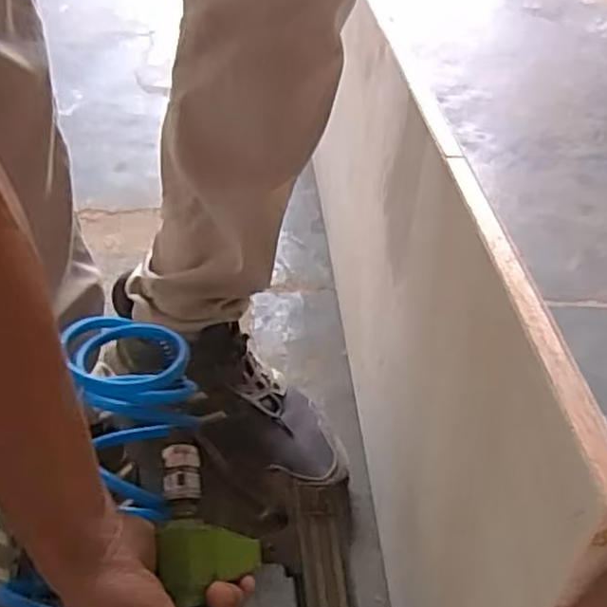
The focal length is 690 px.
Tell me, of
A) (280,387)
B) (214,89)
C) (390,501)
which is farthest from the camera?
(280,387)

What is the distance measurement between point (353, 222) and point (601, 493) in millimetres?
548

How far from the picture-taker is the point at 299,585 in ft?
1.45

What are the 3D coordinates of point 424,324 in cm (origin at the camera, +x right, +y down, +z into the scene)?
(7.9, 1.5, 44.3)

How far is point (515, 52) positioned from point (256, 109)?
1.31 meters

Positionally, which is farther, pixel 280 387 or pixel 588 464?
pixel 280 387

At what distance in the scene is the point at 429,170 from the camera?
43.2cm

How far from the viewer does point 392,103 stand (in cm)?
55.1

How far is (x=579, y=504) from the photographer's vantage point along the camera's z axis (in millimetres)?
228

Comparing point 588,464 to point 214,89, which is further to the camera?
point 214,89

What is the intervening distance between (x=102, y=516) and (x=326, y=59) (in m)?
0.33

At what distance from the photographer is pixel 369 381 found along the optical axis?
641 mm

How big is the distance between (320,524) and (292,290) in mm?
424

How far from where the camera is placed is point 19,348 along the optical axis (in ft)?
1.11

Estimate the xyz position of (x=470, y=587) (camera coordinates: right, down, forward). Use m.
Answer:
(0.088, 0.150, 0.346)

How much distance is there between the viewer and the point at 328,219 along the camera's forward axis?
0.93 m

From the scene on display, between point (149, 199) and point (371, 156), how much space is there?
53.0 centimetres

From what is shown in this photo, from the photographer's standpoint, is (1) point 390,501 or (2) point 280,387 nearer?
(1) point 390,501

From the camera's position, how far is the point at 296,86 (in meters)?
0.50

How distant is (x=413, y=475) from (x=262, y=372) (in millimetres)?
209

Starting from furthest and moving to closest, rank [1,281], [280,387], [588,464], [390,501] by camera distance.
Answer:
[280,387]
[390,501]
[1,281]
[588,464]

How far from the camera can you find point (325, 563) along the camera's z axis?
0.45 m

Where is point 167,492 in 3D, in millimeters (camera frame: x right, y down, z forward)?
(-84, 119, 432)
